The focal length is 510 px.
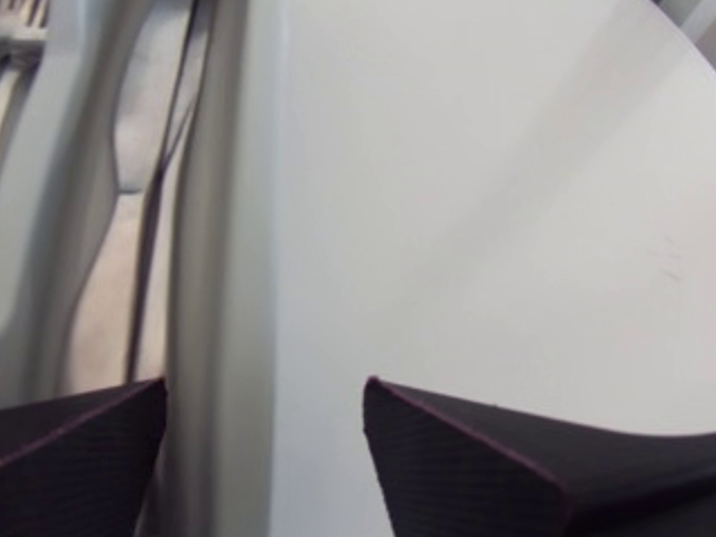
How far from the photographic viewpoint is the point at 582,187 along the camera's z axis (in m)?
0.190

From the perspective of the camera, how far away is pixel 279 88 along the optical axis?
0.108m

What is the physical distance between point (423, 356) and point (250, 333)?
7.0 cm

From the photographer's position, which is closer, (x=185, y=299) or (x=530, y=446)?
(x=530, y=446)

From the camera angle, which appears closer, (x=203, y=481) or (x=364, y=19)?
(x=203, y=481)

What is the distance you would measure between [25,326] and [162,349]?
1.45 inches

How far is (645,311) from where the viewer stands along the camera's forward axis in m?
0.174

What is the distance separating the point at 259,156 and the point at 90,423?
6.1cm

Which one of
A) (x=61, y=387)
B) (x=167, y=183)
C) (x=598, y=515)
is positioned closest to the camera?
(x=598, y=515)

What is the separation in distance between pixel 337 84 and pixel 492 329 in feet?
0.336

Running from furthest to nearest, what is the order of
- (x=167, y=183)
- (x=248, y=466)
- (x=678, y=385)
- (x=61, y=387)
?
(x=678, y=385) → (x=167, y=183) → (x=61, y=387) → (x=248, y=466)

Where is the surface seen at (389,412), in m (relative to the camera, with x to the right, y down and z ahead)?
(0.007, 0.030, 0.104)

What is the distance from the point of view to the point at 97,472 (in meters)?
0.075

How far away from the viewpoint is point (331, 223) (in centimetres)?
15.7

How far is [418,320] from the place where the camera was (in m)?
0.151

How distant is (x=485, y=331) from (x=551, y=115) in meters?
0.105

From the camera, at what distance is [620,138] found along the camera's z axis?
8.24 inches

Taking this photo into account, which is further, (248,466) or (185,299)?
(185,299)

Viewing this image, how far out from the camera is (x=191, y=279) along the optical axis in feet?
0.439

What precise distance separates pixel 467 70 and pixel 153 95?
0.127 meters

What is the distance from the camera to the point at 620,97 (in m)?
0.223

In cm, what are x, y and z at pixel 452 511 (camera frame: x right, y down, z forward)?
(1.7, 4.0, 7.8)

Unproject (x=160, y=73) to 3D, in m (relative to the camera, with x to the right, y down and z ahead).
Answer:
(-0.064, -0.066, 0.153)
